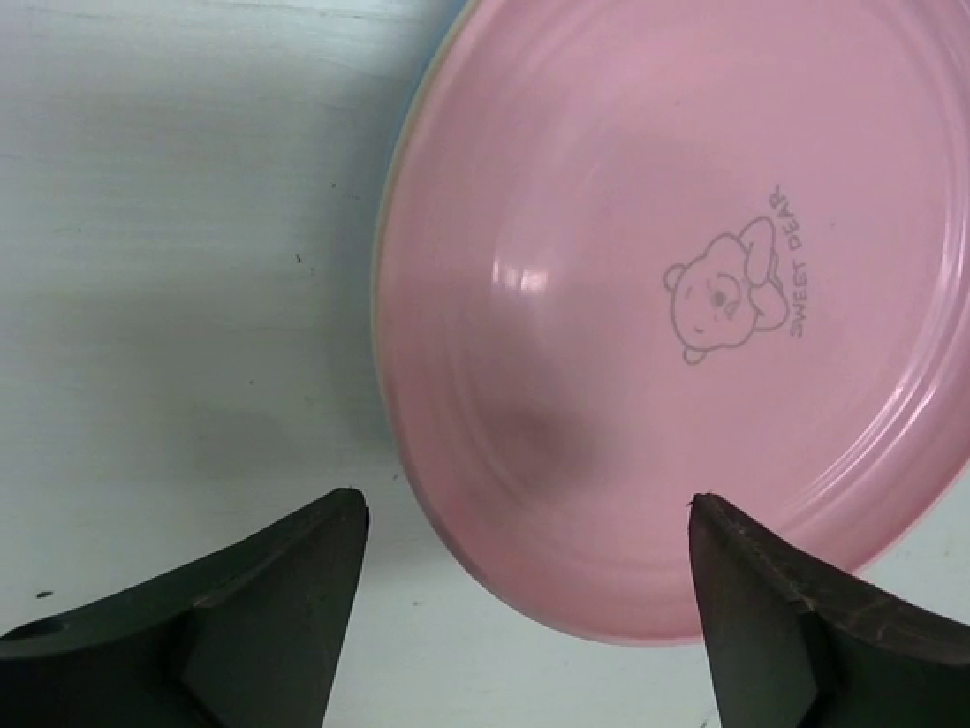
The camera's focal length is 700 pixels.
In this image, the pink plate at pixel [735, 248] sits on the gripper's right.
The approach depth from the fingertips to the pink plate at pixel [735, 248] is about 8cm.
